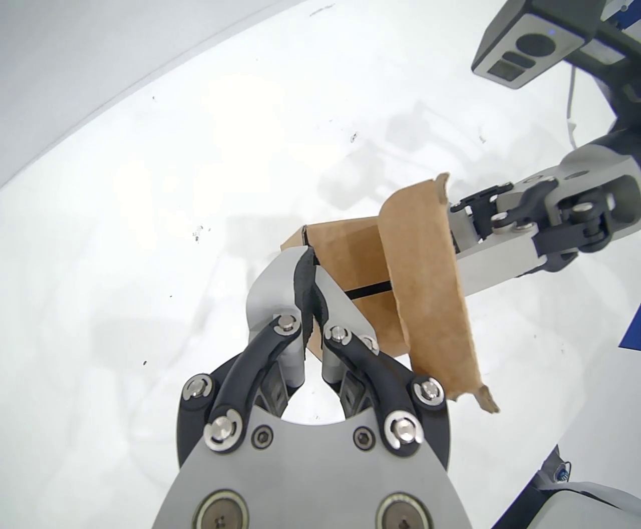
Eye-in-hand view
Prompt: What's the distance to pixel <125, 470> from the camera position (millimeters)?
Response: 178

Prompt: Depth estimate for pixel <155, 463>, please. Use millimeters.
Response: 183

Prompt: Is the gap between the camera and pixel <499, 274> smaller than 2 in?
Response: no

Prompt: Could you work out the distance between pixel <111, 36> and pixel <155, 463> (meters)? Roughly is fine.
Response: 0.38

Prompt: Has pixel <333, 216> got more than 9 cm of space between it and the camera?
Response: yes

